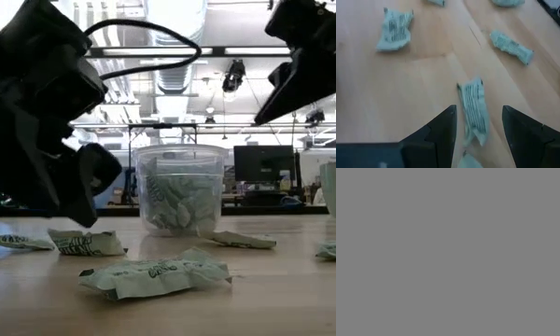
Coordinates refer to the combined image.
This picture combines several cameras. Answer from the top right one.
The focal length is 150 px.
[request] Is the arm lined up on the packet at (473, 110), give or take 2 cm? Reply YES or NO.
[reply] YES.
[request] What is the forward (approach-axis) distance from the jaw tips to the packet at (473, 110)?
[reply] 1.3 cm.
